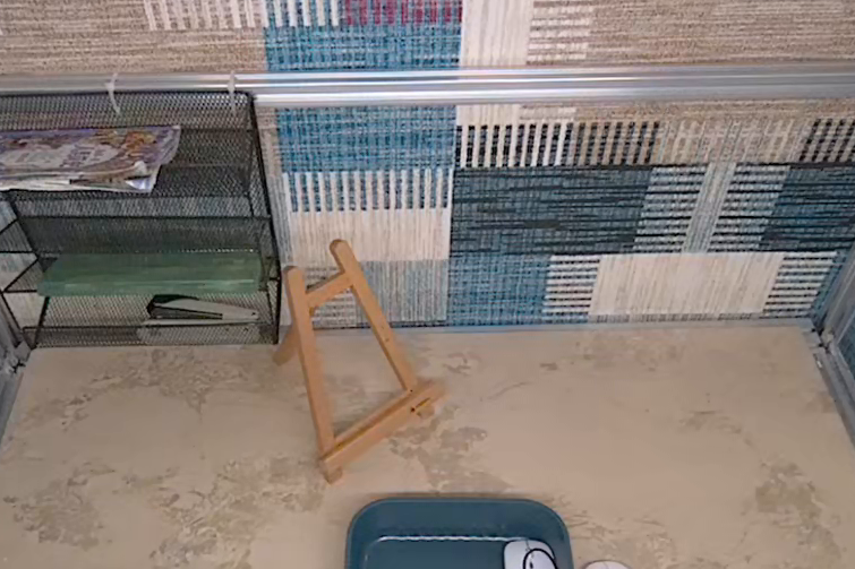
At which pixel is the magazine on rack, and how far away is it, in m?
(23, 157), 0.889 m
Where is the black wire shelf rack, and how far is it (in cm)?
(190, 260), 112.3 cm
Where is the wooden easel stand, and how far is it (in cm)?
(334, 455), 103.1 cm
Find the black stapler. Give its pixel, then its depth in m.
(169, 308), 1.109 m
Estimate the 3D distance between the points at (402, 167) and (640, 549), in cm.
54.5
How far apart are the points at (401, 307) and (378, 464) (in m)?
0.270
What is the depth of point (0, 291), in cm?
101.5
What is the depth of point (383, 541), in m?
1.005
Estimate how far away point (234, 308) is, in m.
1.091
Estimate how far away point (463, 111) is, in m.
1.003
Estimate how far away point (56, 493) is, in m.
1.062
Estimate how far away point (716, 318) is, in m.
1.264
